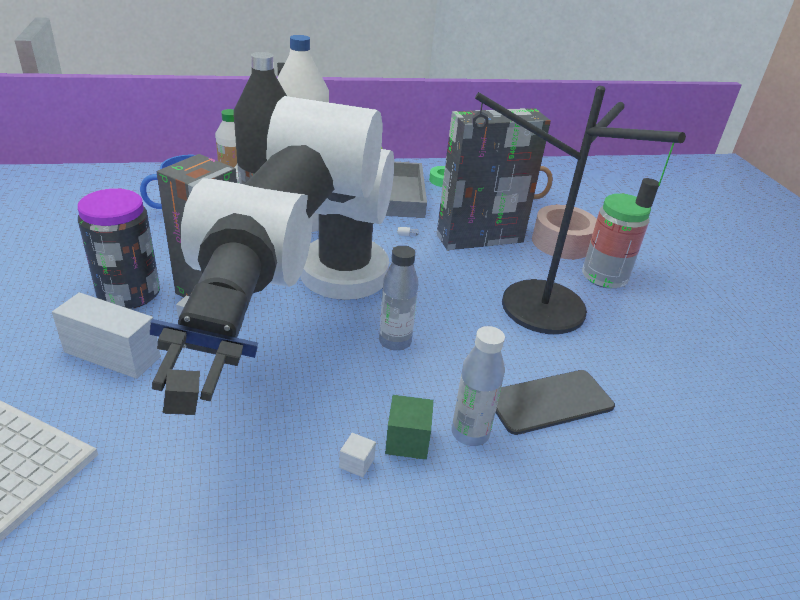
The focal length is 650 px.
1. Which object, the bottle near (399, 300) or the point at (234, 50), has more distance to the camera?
The point at (234, 50).
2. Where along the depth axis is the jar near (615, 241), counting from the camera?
About 99.3 cm.
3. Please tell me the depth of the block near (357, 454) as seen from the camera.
About 69.6 cm.
